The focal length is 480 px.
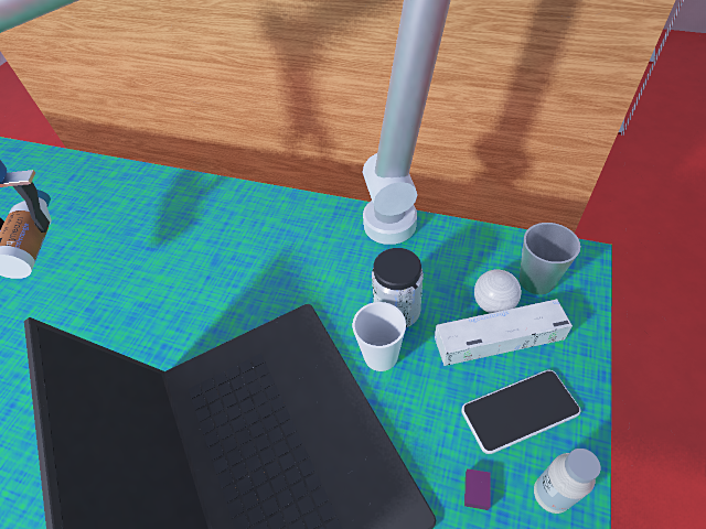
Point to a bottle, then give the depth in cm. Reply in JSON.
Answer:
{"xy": [567, 481], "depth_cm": 48.6}

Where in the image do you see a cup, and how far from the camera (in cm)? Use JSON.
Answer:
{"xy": [380, 332], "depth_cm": 69.3}

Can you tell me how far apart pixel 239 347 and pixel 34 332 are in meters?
0.27

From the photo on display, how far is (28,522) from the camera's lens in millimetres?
595

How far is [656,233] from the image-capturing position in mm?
1605

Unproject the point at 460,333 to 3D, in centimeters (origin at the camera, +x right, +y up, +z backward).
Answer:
(14.9, -9.6, -66.7)

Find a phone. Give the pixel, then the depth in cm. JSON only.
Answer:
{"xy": [520, 411], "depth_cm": 62.6}

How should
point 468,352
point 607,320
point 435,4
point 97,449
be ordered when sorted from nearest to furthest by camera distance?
point 97,449
point 435,4
point 468,352
point 607,320

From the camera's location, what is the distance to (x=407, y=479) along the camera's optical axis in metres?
0.58

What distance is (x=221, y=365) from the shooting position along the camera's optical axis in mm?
696

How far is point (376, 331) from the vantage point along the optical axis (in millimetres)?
691

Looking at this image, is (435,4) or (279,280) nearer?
(435,4)

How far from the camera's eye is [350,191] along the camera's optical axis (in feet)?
4.41

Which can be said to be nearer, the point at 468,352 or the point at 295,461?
the point at 295,461

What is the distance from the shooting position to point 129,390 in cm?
59.3

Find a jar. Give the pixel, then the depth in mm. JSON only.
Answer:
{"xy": [398, 281], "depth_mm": 636}

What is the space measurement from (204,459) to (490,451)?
0.36 meters

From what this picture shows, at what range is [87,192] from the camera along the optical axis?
3.187ft

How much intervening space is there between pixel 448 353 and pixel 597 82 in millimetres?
621

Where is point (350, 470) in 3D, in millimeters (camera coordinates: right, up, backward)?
(-3, -254, -594)

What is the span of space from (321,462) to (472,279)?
0.36 meters
